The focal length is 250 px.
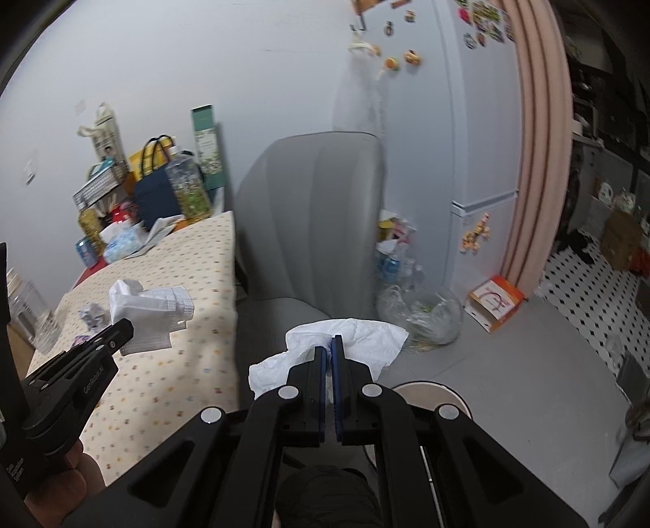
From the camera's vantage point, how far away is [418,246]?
1.107 meters

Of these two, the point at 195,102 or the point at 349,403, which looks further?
the point at 195,102

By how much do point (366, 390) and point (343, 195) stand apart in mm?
447

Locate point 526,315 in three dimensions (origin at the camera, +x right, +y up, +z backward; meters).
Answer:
(1.068, -0.196, -0.988)

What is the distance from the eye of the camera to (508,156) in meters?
0.704

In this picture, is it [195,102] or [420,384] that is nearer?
[420,384]

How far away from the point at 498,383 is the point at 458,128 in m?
0.979

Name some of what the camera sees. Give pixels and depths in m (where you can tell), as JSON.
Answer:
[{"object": "orange box", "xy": [494, 303], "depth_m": 0.985}, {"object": "grey chair", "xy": [309, 219], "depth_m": 0.604}, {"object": "clear plastic bag", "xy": [421, 313]}, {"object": "fridge", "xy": [467, 163], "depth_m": 0.652}, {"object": "crumpled white tissue", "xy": [366, 337], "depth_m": 0.138}]

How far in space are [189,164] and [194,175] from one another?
36 millimetres

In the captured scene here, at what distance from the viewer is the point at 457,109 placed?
0.561 metres

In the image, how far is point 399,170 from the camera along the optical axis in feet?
3.292

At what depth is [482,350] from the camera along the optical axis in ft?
3.038

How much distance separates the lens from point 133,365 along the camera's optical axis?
0.262 metres

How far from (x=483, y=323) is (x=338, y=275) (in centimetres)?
91.1

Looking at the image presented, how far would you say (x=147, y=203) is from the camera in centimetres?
61.4

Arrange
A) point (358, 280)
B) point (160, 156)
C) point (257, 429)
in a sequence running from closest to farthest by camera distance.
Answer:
point (257, 429), point (358, 280), point (160, 156)

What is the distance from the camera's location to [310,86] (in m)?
0.842

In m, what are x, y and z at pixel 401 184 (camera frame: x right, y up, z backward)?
(0.349, 0.424, -1.032)
